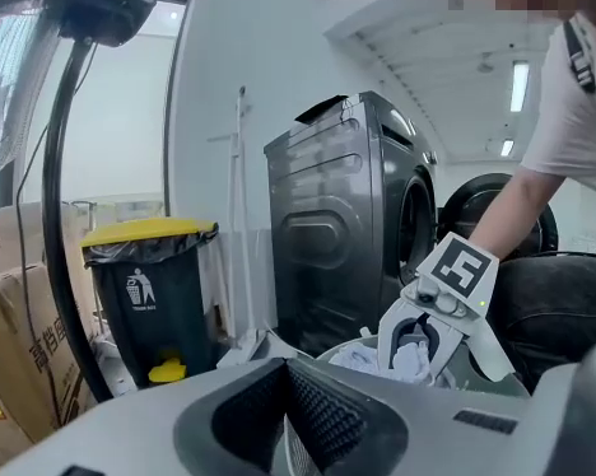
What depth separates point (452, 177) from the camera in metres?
4.686

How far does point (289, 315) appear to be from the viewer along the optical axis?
2.490 feet

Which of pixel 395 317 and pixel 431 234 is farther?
pixel 431 234

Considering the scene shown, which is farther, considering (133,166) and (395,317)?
(133,166)

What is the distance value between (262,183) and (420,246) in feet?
2.823

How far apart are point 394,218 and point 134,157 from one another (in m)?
1.242

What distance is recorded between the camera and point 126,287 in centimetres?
42.3

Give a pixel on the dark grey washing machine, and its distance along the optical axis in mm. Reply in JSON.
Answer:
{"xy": [341, 243], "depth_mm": 526}

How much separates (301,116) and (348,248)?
43.2cm

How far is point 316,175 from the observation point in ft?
1.894

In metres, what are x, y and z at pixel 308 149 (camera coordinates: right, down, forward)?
(0.035, -0.280, 0.591)

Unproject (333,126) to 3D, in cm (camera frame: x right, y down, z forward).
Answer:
(9.8, -31.4, 50.9)

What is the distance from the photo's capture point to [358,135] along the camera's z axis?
17.94 inches

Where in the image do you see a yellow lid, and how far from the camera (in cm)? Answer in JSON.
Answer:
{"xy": [147, 232], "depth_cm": 40.6}

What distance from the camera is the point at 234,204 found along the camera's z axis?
58.3 centimetres

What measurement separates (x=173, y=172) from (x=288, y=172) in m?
0.534

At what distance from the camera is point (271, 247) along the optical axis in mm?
859

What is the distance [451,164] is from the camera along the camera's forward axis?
15.390 feet

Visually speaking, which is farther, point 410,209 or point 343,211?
point 410,209
